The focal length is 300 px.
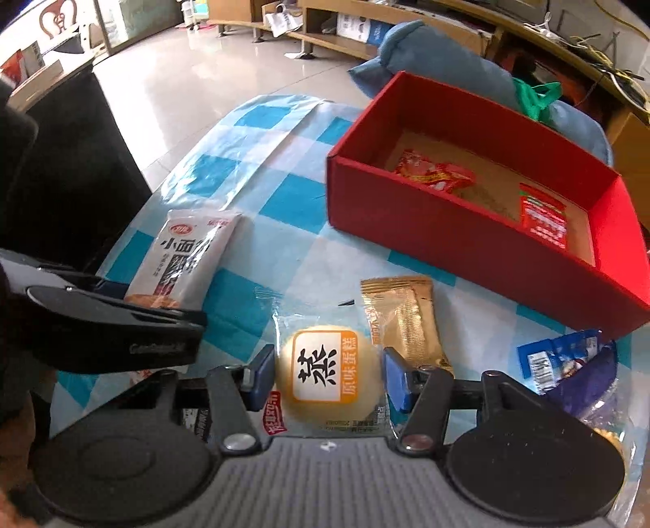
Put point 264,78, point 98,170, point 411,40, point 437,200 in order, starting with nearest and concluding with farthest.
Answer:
point 437,200 → point 411,40 → point 98,170 → point 264,78

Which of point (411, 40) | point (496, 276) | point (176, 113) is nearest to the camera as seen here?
point (496, 276)

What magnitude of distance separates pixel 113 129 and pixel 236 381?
0.35 meters

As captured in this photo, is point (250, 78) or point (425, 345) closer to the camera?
point (425, 345)

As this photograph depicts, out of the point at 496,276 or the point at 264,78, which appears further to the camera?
the point at 264,78

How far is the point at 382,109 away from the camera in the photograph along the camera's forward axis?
229 millimetres

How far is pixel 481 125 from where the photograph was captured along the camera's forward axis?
0.26 metres

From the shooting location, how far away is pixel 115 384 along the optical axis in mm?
174

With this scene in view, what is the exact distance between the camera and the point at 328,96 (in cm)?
80.0

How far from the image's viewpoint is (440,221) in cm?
17.7

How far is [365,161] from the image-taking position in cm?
23.4

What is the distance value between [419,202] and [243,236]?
0.13 metres

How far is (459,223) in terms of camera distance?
6.70 inches

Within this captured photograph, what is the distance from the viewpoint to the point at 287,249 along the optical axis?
8.76 inches

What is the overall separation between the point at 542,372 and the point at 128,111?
1374mm

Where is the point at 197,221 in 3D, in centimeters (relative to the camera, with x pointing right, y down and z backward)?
(-10.7, -5.0, -22.8)

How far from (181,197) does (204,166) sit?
44 mm

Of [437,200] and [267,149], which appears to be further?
[267,149]

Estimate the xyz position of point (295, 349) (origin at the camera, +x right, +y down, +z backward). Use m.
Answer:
(-0.014, 0.029, -0.129)

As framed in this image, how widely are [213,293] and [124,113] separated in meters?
1.18

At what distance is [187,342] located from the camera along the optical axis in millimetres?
120

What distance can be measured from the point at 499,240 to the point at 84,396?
31.9 centimetres

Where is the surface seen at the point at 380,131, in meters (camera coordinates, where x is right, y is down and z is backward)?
(0.046, -0.135, -0.243)
